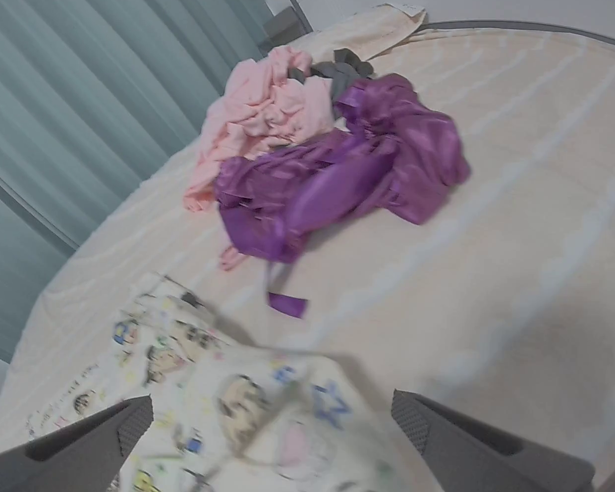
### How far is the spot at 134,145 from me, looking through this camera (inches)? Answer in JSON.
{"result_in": 43.4}

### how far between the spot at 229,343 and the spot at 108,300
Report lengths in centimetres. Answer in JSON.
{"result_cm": 36.9}

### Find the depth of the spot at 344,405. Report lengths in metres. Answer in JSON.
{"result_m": 0.129}

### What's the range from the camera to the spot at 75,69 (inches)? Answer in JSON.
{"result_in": 30.9}

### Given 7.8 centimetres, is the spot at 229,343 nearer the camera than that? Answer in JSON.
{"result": false}

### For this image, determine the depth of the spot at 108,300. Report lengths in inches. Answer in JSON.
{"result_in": 14.7}

